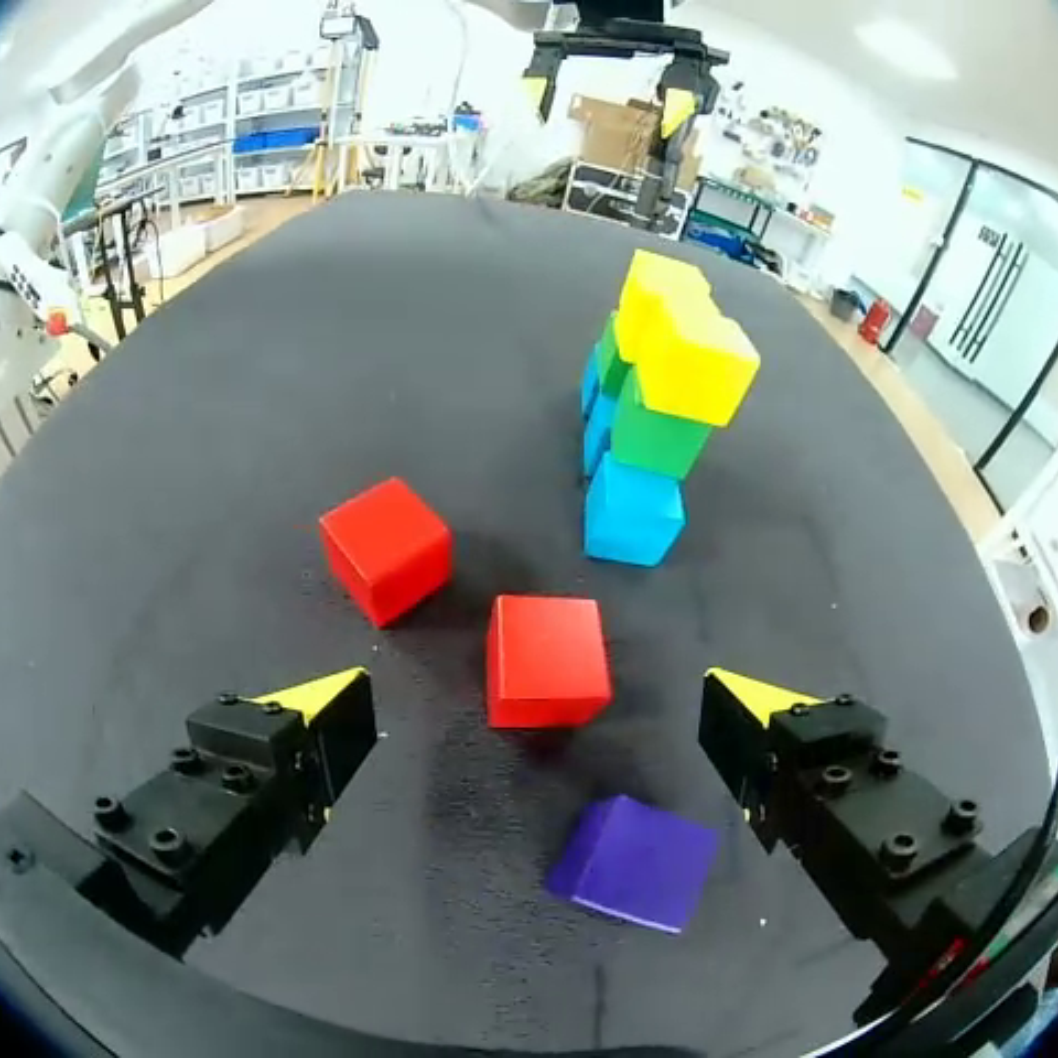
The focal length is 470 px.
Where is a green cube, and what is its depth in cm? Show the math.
Position in the image: (655, 441)
Endpoints: (617, 408), (691, 464)
Span in pixels = sqrt((691 - 617)^2 + (464 - 408)^2) = 93 px
True span ≈ 3.3 cm
Depth = focal length * true span / span in pixels = 470 * 3.3 / 93 = 16.7 cm
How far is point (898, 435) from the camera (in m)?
0.336
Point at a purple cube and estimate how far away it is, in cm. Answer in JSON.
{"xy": [635, 860], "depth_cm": 8.3}
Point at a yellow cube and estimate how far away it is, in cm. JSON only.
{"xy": [699, 364], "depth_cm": 13.4}
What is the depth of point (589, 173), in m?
3.004
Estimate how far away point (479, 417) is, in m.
0.216
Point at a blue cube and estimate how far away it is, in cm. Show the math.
Position in the image: (635, 516)
Endpoints: (615, 561), (650, 473)
Span in pixels = sqrt((650 - 615)^2 + (561 - 473)^2) = 95 px
True span ≈ 3.6 cm
Depth = focal length * true span / span in pixels = 470 * 3.6 / 95 = 17.8 cm
